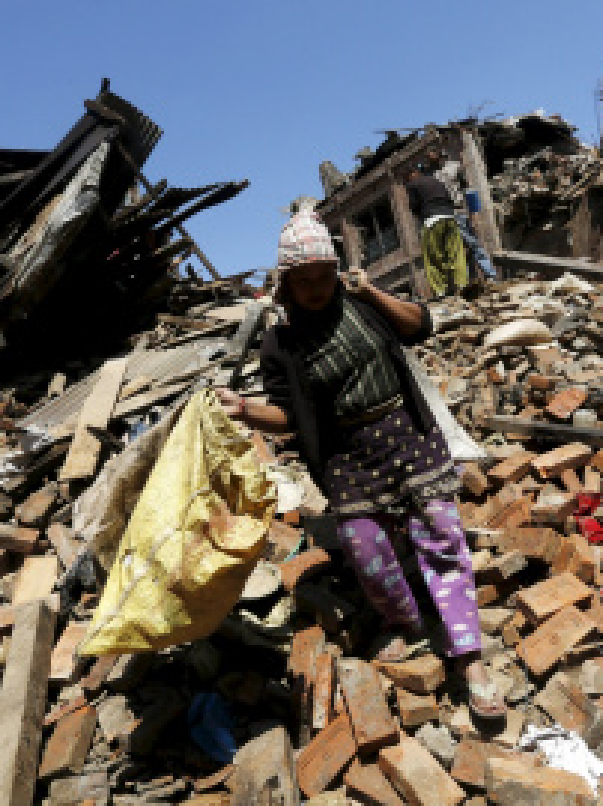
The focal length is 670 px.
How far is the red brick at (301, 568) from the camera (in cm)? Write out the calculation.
Opposite edges: (282, 586), (327, 551)
Real size ≈ 28.5 cm
Size in the image = sqrt((327 - 282)^2 + (586 - 551)^2) = 57 px
Depth = focal length * real size / size in the image = 670 * 28.5 / 57 = 335.0 cm
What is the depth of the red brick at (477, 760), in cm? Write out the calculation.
Opposite edges: (462, 740), (510, 755)
Real size ≈ 18.1 cm
Size in the image = sqrt((510 - 462)^2 + (755 - 740)^2) = 50 px
Depth = focal length * real size / size in the image = 670 * 18.1 / 50 = 242.5 cm
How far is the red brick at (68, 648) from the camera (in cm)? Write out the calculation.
Opposite edges: (72, 621), (61, 683)
Real size ≈ 30.5 cm
Size in the image = sqrt((72 - 61)^2 + (683 - 621)^2) = 63 px
Depth = focal length * real size / size in the image = 670 * 30.5 / 63 = 324.4 cm
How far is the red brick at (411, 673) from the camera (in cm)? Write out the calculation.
Opposite edges: (381, 673), (443, 661)
Real size ≈ 25.2 cm
Size in the image = sqrt((443 - 381)^2 + (673 - 661)^2) = 63 px
Depth = focal length * real size / size in the image = 670 * 25.2 / 63 = 268.0 cm
